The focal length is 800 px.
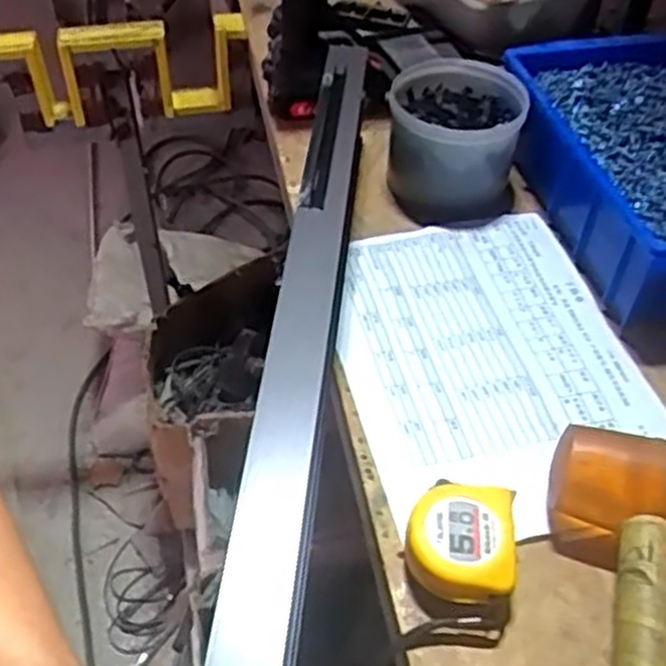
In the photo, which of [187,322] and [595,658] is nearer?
[595,658]

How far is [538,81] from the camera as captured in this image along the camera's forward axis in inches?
29.10

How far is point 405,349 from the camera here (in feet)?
1.97

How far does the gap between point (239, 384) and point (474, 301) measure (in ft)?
2.23

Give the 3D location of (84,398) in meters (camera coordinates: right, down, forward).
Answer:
(-0.555, 0.146, 1.757)

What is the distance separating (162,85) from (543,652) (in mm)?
846

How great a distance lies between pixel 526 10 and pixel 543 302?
16.70 inches

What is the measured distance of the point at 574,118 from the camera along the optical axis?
2.251ft

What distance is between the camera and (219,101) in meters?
1.06

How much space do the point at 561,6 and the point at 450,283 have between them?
1.356 feet

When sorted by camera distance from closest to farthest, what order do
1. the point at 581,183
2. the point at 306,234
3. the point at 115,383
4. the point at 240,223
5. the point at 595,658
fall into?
1. the point at 595,658
2. the point at 306,234
3. the point at 581,183
4. the point at 115,383
5. the point at 240,223

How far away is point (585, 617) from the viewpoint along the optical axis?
1.510 feet

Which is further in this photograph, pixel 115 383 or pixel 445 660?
pixel 115 383

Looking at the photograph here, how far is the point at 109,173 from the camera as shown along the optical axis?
6.959 ft

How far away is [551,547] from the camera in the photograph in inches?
19.31

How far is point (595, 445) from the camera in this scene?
0.47m

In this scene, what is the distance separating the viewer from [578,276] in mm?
642

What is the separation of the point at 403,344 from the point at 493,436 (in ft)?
0.34

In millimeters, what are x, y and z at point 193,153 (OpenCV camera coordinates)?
(-400, -514, 2277)

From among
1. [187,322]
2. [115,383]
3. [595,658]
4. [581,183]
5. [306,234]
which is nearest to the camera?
[595,658]

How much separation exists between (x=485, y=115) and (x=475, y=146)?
0.08 m

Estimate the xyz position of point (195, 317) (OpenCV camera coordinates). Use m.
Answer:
(-0.243, -0.027, 1.399)

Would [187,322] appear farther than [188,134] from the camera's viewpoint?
No
